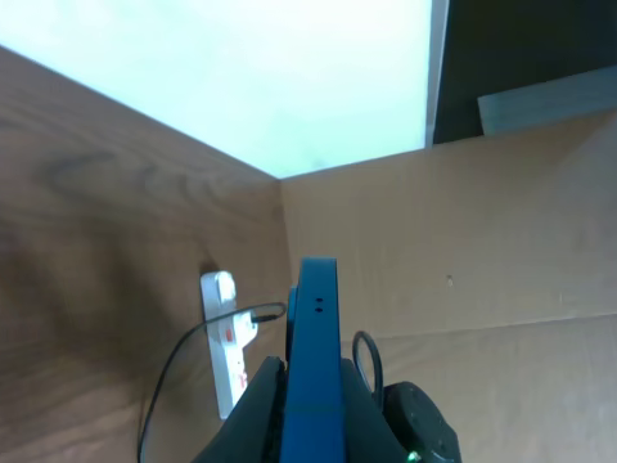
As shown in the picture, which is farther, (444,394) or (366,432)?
(444,394)

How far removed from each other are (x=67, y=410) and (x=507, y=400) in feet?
2.689

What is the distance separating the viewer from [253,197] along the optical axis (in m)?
0.860

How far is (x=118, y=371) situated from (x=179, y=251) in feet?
0.601

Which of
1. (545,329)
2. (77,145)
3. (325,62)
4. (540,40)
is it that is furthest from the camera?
(540,40)

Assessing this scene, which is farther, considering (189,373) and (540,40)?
(540,40)

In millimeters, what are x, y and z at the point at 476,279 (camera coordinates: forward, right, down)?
(885, 358, 103)

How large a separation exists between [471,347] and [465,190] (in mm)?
336

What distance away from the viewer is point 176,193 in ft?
1.883

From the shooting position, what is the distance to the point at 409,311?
0.923 meters

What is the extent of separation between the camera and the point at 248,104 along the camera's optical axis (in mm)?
548

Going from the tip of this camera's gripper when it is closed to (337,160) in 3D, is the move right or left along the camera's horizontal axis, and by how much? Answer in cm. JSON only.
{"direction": "right", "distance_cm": 6.4}

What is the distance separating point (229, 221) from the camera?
2.391ft

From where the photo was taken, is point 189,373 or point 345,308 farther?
point 345,308

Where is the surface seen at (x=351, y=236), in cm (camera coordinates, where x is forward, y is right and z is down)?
(97.3, 10.0, 1.1)

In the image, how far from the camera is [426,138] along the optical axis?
0.860 meters

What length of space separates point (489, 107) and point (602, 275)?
1433mm

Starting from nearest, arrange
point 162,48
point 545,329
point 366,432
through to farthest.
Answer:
1. point 366,432
2. point 162,48
3. point 545,329

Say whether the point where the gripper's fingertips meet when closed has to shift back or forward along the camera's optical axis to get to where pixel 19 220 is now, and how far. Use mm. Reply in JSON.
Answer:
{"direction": "forward", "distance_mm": 241}

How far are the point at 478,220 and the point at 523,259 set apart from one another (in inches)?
4.70

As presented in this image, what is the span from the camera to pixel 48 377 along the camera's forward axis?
1.108ft

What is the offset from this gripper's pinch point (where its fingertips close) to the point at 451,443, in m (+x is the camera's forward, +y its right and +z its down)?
(0.200, 0.102, 0.117)

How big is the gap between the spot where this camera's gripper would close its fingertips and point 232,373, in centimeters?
53.3

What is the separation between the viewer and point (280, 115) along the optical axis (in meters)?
0.603

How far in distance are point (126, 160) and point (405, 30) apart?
335 millimetres

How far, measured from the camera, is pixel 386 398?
0.282 metres

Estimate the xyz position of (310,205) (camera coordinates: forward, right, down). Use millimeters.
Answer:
(1009, 5, -63)
